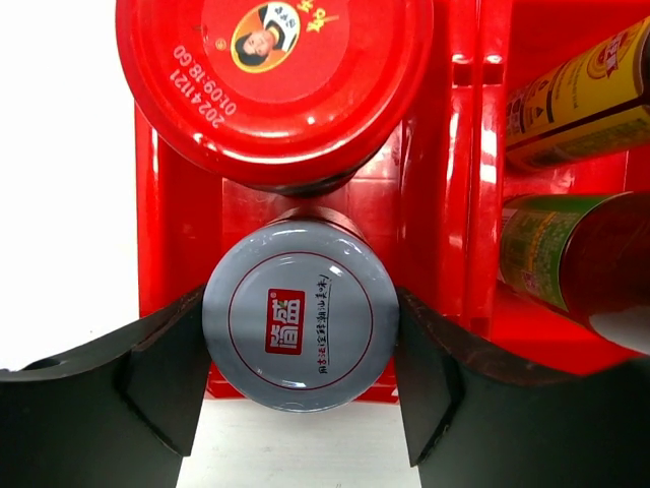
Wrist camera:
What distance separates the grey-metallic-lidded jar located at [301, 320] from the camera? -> Estimated at 115 mm.
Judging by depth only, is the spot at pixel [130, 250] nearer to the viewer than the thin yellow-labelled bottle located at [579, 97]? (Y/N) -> N
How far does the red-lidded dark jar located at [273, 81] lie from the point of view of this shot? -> I'd say 82 mm.
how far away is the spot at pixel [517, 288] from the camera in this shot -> Close to 175 mm.
